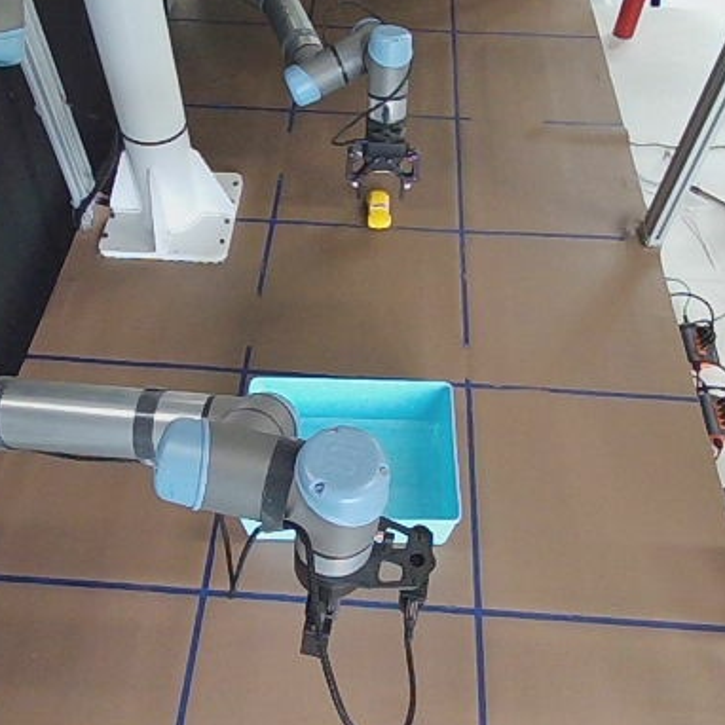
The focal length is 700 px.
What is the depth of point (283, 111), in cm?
170.7
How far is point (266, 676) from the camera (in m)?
0.96
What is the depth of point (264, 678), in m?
0.96
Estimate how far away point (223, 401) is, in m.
0.71
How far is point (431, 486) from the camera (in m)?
1.12
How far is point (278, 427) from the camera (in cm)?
66.4
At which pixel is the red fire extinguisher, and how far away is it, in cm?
(627, 23), 208.7 cm
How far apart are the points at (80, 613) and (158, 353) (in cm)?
47.7
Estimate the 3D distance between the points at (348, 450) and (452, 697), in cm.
54.6
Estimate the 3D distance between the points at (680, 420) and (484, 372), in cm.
33.6
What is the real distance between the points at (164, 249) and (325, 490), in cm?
100.3
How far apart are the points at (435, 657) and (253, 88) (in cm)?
143.1
